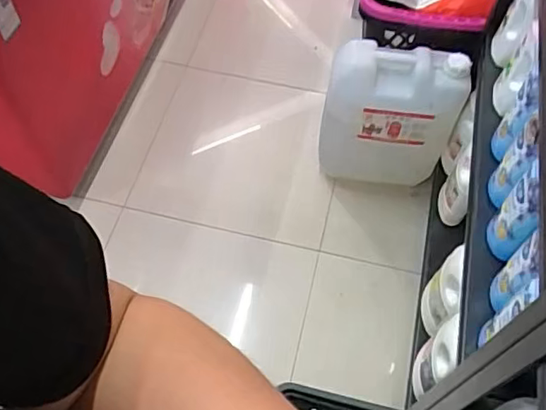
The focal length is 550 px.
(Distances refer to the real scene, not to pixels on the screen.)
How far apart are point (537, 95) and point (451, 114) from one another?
1.420 ft

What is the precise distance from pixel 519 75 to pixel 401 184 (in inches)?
24.00

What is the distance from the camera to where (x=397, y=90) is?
1.388 m

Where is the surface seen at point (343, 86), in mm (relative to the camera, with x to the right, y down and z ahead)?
(192, -322, 1509)

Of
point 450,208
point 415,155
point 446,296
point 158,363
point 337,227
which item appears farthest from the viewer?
point 337,227

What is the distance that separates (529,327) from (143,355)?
0.509 metres

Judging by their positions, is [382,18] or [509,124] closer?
[509,124]

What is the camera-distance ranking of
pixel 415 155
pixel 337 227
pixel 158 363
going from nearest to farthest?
1. pixel 158 363
2. pixel 415 155
3. pixel 337 227

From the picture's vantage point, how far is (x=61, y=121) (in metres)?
1.929

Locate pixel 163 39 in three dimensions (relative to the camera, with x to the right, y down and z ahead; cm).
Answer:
(-41.6, -62.9, 210.6)

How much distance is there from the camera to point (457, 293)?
1.206m

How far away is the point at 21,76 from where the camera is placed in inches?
70.83

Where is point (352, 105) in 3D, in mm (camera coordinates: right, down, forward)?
(212, -263, 1472)

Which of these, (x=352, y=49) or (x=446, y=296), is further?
(x=352, y=49)

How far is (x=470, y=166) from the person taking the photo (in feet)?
4.416

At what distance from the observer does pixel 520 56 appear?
114.7 cm

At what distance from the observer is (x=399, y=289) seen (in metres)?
1.531

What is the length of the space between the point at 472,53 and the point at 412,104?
22.6 centimetres

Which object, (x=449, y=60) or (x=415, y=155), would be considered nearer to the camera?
(x=449, y=60)

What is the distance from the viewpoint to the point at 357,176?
5.707ft

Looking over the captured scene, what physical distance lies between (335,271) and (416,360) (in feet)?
1.260

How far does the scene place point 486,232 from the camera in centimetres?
105.9

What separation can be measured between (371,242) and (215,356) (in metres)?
1.389
